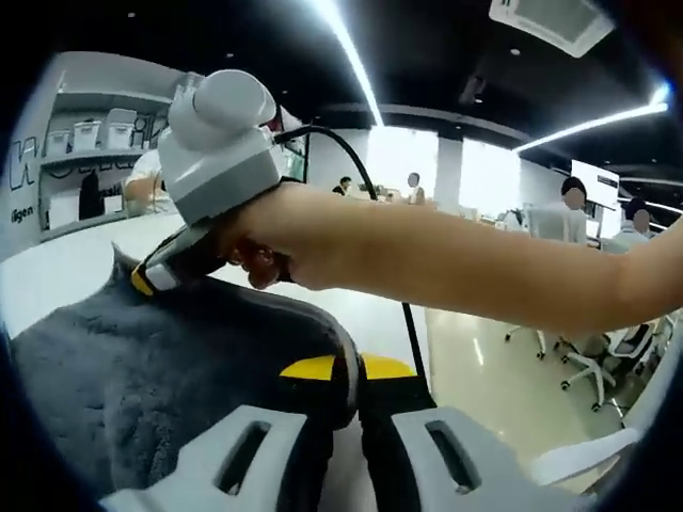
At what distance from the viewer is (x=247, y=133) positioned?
0.10m

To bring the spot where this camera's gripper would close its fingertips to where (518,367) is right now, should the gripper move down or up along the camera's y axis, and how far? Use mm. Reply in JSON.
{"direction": "down", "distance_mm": 750}

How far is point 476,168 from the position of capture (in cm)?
451.9

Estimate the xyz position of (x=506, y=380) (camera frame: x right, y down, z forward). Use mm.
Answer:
(1047, 810, 1032)

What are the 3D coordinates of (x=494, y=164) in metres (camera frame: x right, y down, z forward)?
(3.659, -2.244, 4.365)

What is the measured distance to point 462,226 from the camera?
0.11m

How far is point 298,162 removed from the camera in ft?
6.03

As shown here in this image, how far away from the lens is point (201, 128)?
8.6 cm

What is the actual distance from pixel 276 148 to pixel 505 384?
1.63 meters

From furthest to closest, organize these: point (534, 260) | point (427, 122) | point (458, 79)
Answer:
point (427, 122), point (458, 79), point (534, 260)

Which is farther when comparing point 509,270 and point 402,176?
point 402,176

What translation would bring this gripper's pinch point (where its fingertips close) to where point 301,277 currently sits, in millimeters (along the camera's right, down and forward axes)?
(-23, -38, 3)

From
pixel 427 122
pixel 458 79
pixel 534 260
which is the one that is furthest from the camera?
pixel 427 122

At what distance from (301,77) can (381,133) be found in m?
2.56

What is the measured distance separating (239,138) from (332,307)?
8.00 inches

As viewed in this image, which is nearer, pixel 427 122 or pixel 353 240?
pixel 353 240

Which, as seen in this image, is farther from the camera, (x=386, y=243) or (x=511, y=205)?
(x=511, y=205)

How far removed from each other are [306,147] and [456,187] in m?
4.26

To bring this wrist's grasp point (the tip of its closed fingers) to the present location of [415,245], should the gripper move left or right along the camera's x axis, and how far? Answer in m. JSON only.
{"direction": "right", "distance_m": 0.036}

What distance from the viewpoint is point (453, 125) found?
168.67 inches

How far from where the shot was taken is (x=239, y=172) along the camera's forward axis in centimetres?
10.3

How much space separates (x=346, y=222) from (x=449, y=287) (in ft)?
0.20

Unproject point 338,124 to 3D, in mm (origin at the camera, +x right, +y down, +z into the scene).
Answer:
(-173, -3289, 4983)

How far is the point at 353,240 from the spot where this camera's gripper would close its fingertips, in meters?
0.06

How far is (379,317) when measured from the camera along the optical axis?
0.24 metres

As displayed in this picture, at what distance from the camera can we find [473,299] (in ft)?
0.36

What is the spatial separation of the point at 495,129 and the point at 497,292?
5.55m
